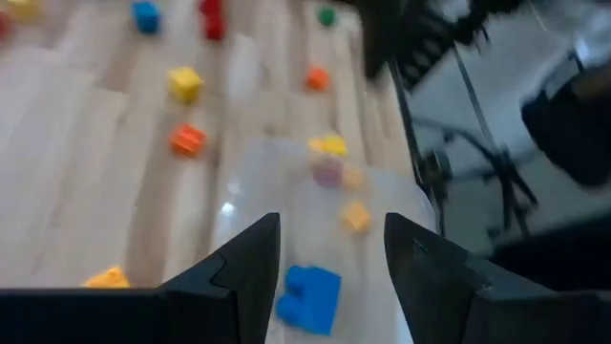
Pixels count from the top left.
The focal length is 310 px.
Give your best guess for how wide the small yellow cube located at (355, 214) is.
about 1.3 inches
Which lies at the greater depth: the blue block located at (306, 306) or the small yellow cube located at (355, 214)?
the small yellow cube
